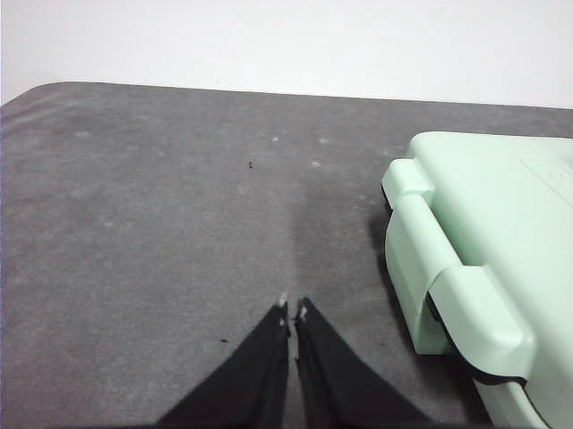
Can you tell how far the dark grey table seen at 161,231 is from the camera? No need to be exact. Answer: 13 in
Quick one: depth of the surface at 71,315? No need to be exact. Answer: 10 in
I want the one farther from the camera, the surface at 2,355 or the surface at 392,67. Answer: the surface at 392,67
